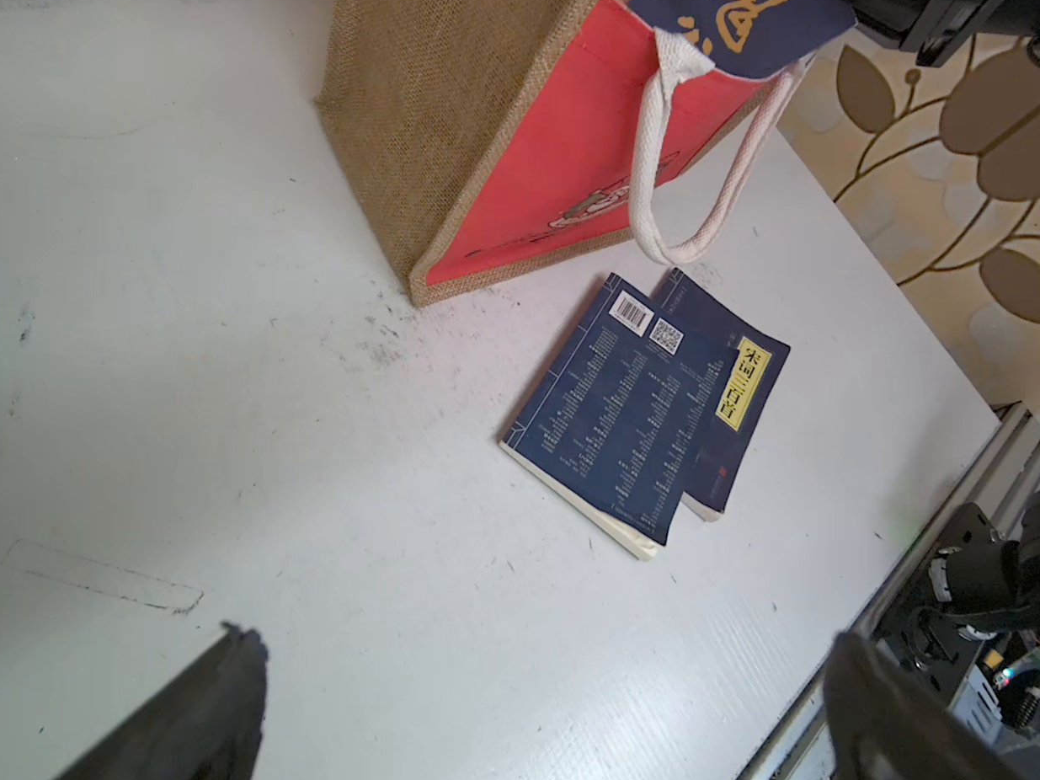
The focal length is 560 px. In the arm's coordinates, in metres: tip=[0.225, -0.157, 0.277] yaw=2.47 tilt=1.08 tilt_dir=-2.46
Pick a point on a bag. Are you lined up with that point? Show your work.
Bag: pixel (511, 110)
Spot straight below the gripper: (358, 708)
Error right in the picture ≈ 0.014 m
Error up in the picture ≈ 0.246 m
Picture right, in the arm's axes = (cos(yaw), sin(yaw)) = (cos(2.47), sin(2.47)) = (-0.783, 0.622)
Picture up, in the arm's axes = (-sin(yaw), cos(yaw)) = (-0.622, -0.783)
Move = error right × picture right + error up × picture up = 0.014 × (-0.783, 0.622) + 0.246 × (-0.622, -0.783) = (-0.164, -0.184) m
Target = tip + move = (0.225, -0.157) + (-0.164, -0.184) = (0.061, -0.341) m
Length of the move = √((-0.164)² + (-0.184)²) = 0.246 m
Lined up (within 0.02 m)? 0.246 ≥ 0.02, so no
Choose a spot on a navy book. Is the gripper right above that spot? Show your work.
Navy book: pixel (612, 416)
Spot straight below the gripper: (358, 708)
Error right in the picture ≈ 0.152 m
Error up in the picture ≈ 0.176 m
Picture right, in the arm's axes = (cos(yaw), sin(yaw)) = (cos(2.47), sin(2.47)) = (-0.783, 0.622)
Picture up, in the arm's axes = (-sin(yaw), cos(yaw)) = (-0.622, -0.783)
Move = error right × picture right + error up × picture up = 0.152 × (-0.783, 0.622) + 0.176 × (-0.622, -0.783) = (-0.228, -0.043) m
Target = tip + move = (0.225, -0.157) + (-0.228, -0.043) = (-0.003, -0.200) m
Length of the move = √((-0.228)² + (-0.043)²) = 0.232 m
Lined up (within 0.02 m)? 0.232 ≥ 0.02, so no
